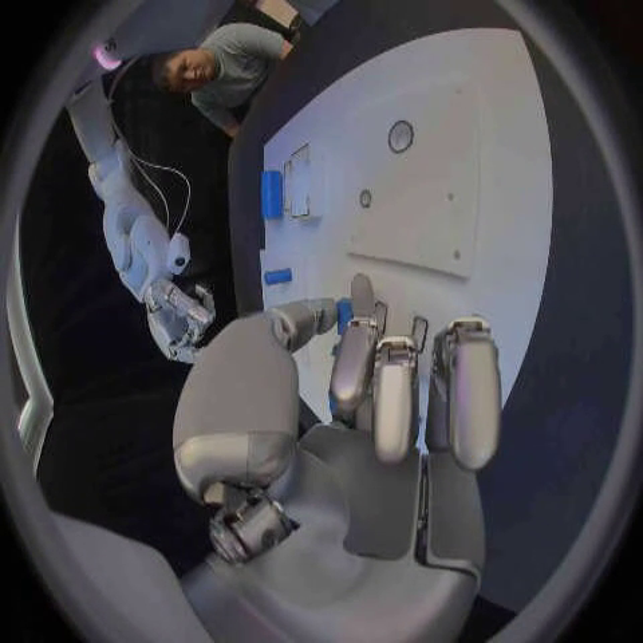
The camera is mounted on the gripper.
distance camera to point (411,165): 108 mm.
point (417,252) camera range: 122 mm.
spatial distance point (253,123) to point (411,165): 434 mm.
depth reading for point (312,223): 220 mm.
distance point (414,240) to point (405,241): 8 mm.
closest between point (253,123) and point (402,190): Point (402,190).
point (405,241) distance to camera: 128 mm.
